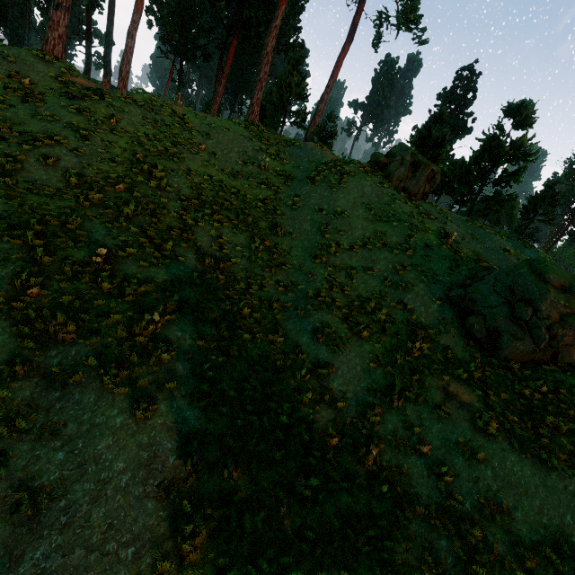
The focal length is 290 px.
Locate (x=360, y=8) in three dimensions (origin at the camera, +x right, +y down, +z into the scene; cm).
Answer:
(1081, -4118, 4244)

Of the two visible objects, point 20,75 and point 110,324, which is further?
point 20,75

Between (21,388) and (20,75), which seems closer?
(21,388)

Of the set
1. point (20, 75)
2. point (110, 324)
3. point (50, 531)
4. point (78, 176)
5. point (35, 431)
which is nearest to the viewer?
point (50, 531)

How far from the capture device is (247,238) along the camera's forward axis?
1318cm

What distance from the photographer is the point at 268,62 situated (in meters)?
21.6

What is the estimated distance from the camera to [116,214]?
10672mm

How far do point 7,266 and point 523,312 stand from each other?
16.2 m

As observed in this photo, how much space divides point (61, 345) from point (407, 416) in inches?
385

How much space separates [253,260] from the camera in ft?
41.2

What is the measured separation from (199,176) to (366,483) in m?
14.3

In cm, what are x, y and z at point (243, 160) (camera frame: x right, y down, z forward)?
(-251, -716, 1620)

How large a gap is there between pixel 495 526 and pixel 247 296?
9.86 metres

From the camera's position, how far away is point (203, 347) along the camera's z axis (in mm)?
8453

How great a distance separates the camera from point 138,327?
746 cm

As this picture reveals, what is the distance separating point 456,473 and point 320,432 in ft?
13.3

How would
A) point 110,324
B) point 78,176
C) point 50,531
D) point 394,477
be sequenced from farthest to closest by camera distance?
point 78,176 > point 394,477 > point 110,324 > point 50,531

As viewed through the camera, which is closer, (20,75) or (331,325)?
(331,325)

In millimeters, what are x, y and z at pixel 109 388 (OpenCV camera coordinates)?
(-3940, 2233, 6352)

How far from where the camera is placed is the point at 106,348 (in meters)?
6.76

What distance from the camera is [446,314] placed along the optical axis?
1230cm

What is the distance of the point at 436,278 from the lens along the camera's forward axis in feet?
42.8

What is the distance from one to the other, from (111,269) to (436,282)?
12887 millimetres
